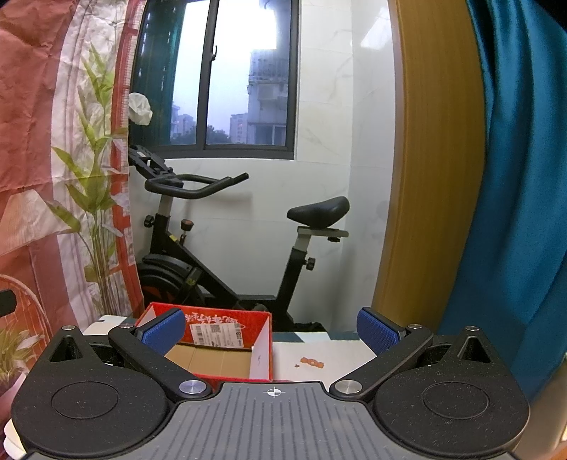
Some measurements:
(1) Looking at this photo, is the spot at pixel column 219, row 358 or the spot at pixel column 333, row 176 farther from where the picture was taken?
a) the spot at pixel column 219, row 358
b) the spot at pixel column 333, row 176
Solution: b)
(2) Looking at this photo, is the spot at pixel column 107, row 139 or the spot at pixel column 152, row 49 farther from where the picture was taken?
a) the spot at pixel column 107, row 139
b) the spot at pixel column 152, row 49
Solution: b)
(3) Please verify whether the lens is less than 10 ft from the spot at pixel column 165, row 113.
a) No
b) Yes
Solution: b)
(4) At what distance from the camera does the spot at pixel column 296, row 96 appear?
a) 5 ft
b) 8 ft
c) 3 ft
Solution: a)
